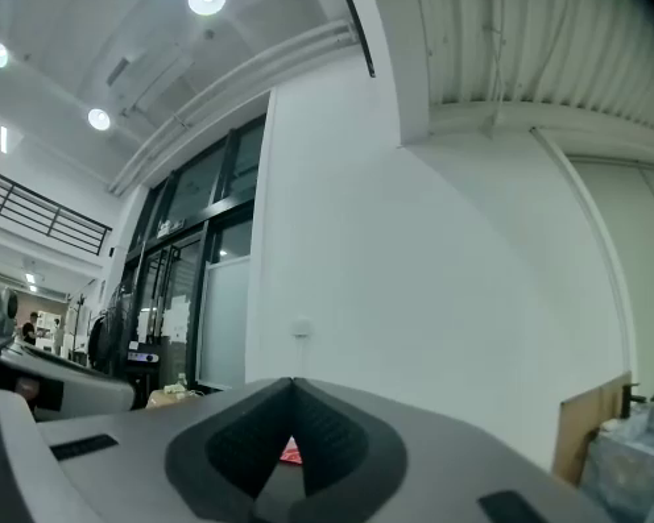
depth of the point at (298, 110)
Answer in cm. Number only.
185.7

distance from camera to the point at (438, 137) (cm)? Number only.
119.5

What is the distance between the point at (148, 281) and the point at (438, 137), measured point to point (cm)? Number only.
380.2

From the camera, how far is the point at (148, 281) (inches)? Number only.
90.1

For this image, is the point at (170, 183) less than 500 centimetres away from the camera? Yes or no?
yes

